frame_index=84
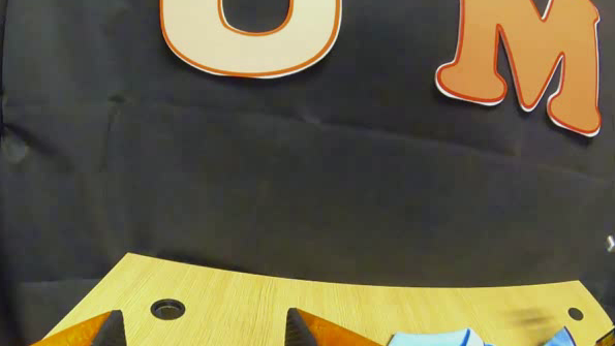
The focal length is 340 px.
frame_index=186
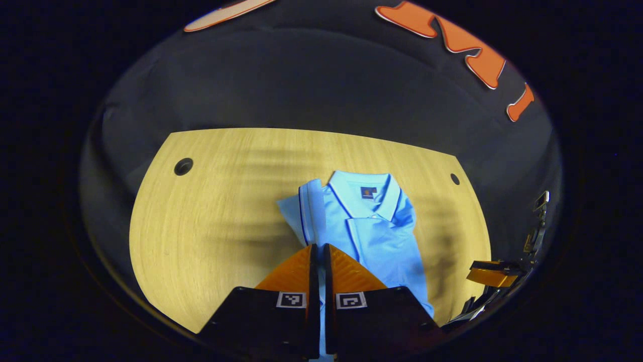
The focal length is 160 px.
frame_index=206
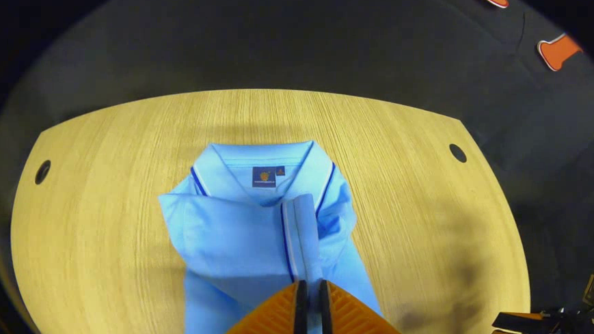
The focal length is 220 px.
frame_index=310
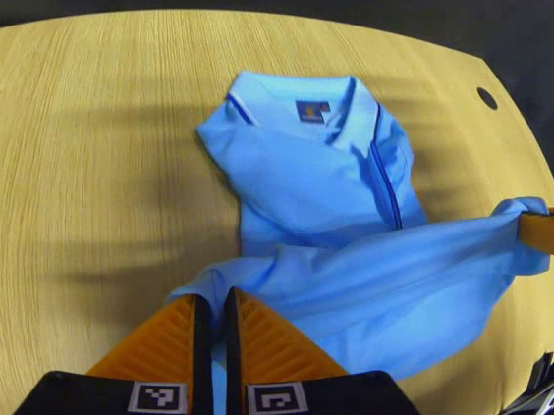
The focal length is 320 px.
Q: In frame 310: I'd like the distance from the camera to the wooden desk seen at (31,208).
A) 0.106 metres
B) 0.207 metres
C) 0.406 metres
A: B
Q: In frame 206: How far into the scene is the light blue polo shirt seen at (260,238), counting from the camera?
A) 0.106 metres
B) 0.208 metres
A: B
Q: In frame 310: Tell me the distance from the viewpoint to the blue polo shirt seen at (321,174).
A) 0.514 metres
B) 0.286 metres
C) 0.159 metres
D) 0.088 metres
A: B
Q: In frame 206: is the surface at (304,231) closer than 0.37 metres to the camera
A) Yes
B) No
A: A
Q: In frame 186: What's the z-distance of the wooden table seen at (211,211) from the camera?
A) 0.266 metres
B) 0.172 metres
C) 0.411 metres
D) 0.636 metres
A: A
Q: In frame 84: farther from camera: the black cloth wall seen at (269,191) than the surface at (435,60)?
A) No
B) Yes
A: B
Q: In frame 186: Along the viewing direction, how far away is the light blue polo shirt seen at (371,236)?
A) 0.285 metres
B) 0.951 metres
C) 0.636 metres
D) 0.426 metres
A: A
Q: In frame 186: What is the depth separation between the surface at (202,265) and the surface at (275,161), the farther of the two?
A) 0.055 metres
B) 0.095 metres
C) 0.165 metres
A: C
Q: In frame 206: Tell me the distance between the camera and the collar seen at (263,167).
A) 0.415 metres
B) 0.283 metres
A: B
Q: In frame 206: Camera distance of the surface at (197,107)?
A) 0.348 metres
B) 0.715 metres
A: A
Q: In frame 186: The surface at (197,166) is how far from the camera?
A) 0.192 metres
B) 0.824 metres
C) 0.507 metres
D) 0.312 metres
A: D
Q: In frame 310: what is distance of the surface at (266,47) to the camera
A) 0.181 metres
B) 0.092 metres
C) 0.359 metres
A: C
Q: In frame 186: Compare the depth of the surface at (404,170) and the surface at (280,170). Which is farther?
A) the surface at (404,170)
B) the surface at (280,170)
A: A
